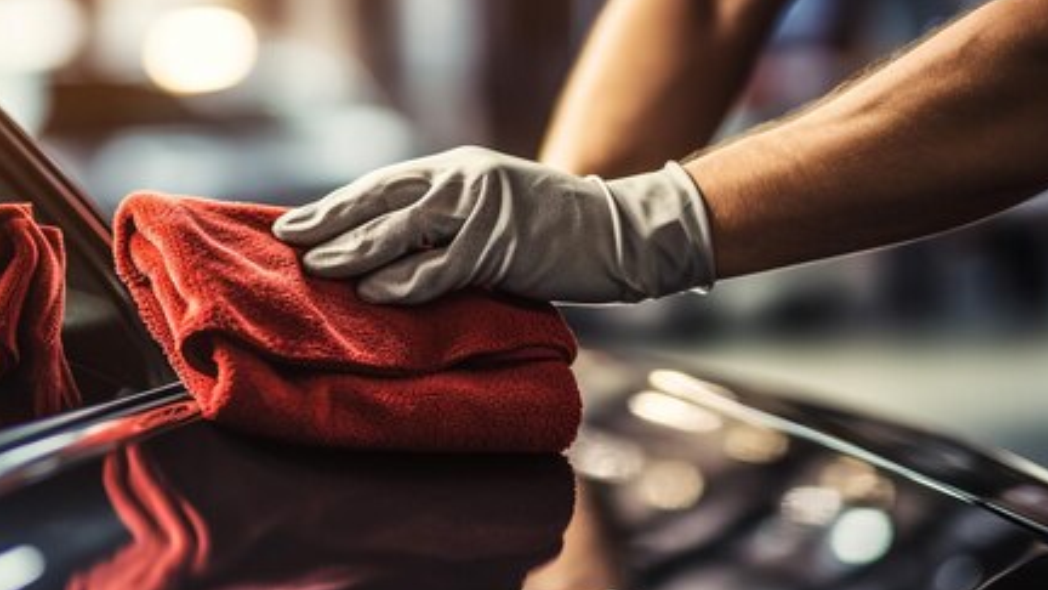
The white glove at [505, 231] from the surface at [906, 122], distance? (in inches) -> Close to 8.9 inches.
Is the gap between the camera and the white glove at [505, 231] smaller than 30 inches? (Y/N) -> N
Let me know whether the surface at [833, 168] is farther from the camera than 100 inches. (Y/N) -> N
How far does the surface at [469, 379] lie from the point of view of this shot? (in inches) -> 44.8 inches or so.
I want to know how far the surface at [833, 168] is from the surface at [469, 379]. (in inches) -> ~9.7 inches
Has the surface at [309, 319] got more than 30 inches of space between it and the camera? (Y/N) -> Y
